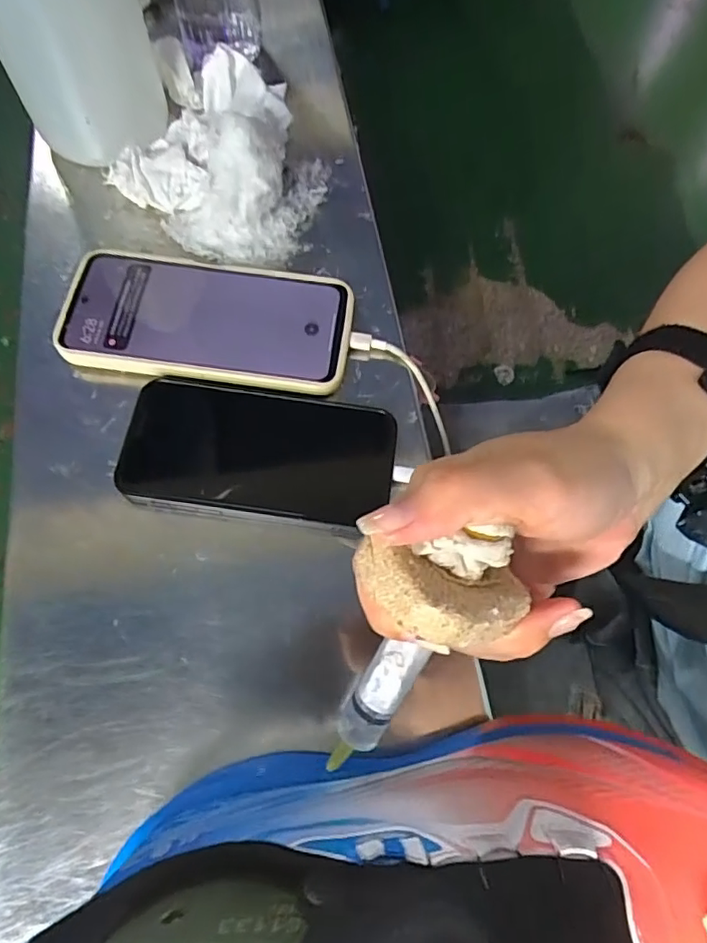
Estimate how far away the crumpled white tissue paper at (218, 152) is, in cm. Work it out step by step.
Opposite edges: (106, 174), (303, 248)
True size parallel to the image plane ≈ 14.0 cm
Size in pixels = sqrt((303 - 106)^2 + (248 - 174)^2) = 210 px
Focal length ≈ 570 px
Distance = focal length * true size / size in pixels = 570 * 14.0 / 210 = 38.0 cm
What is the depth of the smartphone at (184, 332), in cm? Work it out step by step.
Opposite edges: (61, 308), (349, 342)
True size parallel to the image plane ≈ 17.8 cm
Size in pixels = sqrt((349 - 61)^2 + (342 - 308)^2) = 290 px
Distance = focal length * true size / size in pixels = 570 * 17.8 / 290 = 35.0 cm
